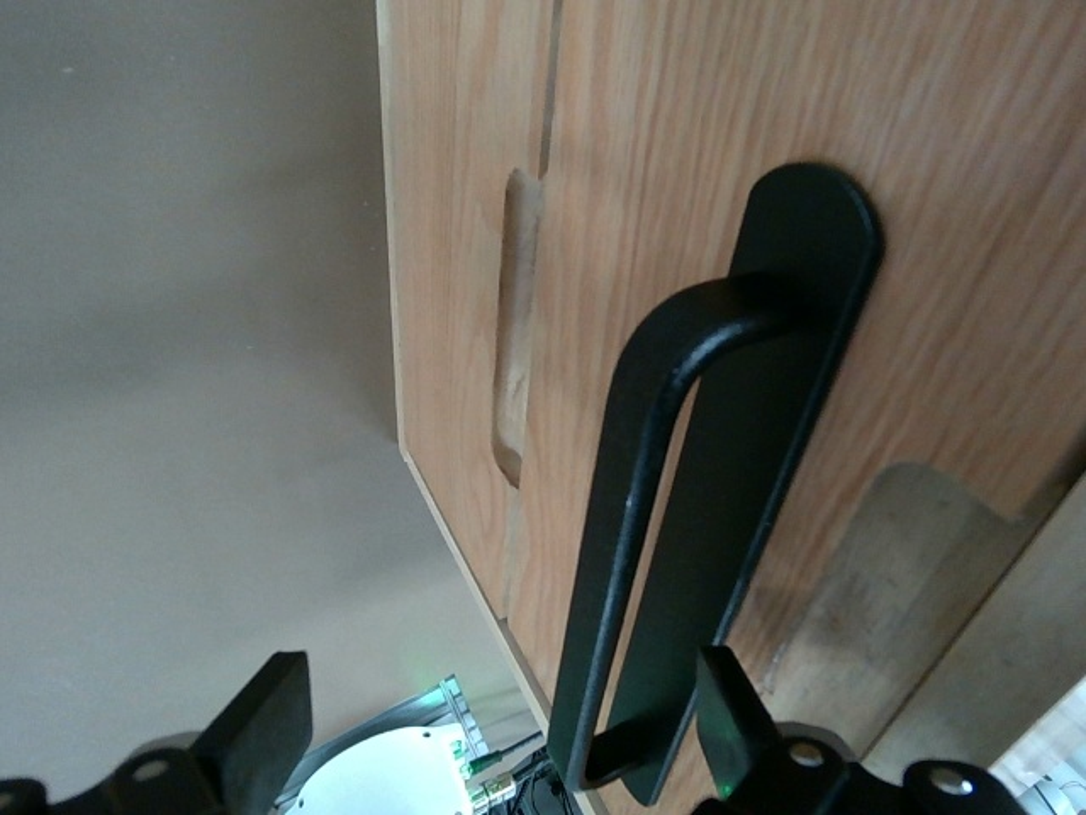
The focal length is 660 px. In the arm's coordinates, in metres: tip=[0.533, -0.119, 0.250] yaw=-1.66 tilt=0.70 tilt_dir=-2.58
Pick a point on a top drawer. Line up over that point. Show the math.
Top drawer: at (949, 187)
Going straight down, the gripper lands at: (295, 240)
Error right in the image: about 0.062 m
Error up in the image: about 0.110 m
Image right, in the arm's axes = (cos(yaw), sin(yaw)) = (cos(-1.66), sin(-1.66)) = (-0.089, -0.996)
Image up, in the arm's axes = (-sin(yaw), cos(yaw)) = (0.996, -0.089)
Move = error right * image right + error up * image up = 0.062 * (-0.089, -0.996) + 0.110 * (0.996, -0.089) = (0.104, -0.072) m
New position = tip + move = (0.533, -0.119) + (0.104, -0.072) = (0.637, -0.191) m
Length of the move = sqrt(0.104^2 + (-0.072)^2) = 0.126 m
Lined up to begin with (within 0.02 m)? 0.126 >= 0.02, so no
